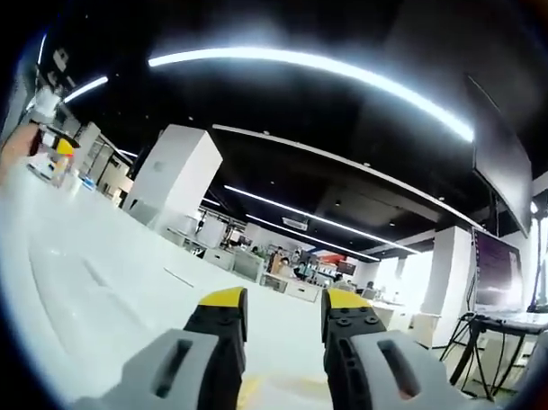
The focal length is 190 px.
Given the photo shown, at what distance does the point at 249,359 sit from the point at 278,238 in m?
5.02

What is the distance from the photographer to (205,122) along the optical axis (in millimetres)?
3261

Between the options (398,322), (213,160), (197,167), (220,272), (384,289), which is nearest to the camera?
(220,272)

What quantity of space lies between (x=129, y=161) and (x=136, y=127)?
1.03 meters

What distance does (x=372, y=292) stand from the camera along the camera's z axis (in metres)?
4.08

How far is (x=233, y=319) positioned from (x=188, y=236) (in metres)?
2.94

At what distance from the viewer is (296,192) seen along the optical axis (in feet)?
14.72

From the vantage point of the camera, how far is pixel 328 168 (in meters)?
3.24

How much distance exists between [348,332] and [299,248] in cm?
519.0

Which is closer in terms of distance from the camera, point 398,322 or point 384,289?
point 398,322

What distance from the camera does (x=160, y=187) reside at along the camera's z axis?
289.4 centimetres

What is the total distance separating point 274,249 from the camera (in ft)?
16.87

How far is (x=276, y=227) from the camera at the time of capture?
5.18 metres

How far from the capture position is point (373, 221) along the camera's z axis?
432.9 centimetres

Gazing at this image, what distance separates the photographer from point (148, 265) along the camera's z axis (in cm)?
45.4

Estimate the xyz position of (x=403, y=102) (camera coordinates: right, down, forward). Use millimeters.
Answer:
(1466, -1191, 1567)

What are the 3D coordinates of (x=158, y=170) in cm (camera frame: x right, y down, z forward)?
(-215.7, -64.7, 303.5)

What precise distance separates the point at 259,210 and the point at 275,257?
2.76 metres

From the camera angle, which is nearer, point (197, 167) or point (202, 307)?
point (202, 307)

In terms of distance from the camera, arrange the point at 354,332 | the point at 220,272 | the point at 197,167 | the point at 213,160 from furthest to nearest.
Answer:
the point at 213,160 > the point at 197,167 > the point at 220,272 > the point at 354,332

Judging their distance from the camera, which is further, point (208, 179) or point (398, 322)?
point (208, 179)

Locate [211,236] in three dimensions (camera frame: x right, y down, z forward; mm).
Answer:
(-929, 473, 2702)

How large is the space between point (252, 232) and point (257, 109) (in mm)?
3446
